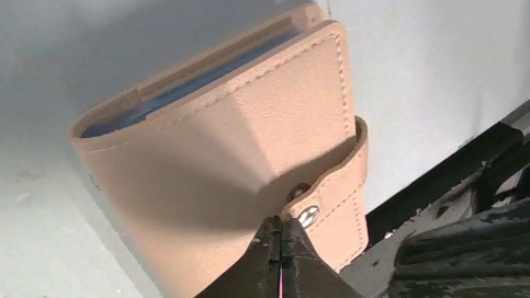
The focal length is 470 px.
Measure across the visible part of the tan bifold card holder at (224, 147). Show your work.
True size ≈ 7.8 cm
Opposite edges: (127, 231), (359, 118)
Apparent size = √((359 − 127)² + (231 − 118)²) = 258 px
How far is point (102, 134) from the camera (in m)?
0.113
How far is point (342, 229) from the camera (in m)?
0.176
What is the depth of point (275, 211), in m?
0.153
